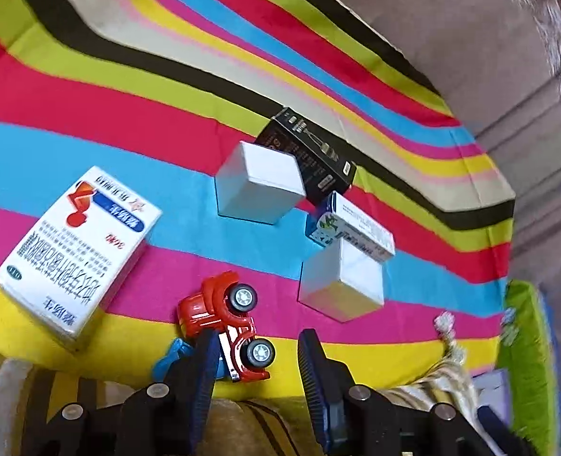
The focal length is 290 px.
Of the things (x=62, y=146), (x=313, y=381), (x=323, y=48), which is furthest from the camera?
(x=323, y=48)

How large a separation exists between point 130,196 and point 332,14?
561mm

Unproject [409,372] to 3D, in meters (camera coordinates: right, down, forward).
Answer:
(0.121, 0.127, 0.225)

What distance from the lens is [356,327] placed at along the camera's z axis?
0.214m

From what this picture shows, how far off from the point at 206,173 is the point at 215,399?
0.482 ft

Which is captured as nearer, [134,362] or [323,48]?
[134,362]

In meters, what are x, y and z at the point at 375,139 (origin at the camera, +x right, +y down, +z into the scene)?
(0.163, -0.153, 0.469)

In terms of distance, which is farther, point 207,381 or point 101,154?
point 101,154

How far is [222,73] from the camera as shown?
29.2cm

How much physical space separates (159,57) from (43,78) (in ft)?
0.405

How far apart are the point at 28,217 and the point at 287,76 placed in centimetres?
38.4

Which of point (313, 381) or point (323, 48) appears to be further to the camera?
point (323, 48)

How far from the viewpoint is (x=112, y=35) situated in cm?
21.8

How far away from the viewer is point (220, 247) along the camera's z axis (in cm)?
17.7

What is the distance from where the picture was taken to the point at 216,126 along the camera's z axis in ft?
0.766

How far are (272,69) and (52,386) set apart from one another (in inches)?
16.73

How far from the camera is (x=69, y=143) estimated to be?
0.147 meters

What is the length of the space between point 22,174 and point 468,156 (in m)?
0.747

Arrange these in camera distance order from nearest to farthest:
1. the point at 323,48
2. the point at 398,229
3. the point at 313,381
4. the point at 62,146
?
the point at 313,381 < the point at 62,146 < the point at 398,229 < the point at 323,48

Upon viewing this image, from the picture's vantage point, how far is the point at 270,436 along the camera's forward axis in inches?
3.89

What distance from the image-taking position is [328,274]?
6.91 inches

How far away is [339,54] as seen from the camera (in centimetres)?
51.5

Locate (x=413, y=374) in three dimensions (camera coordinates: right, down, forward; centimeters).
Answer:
(12.7, 13.2, 22.8)
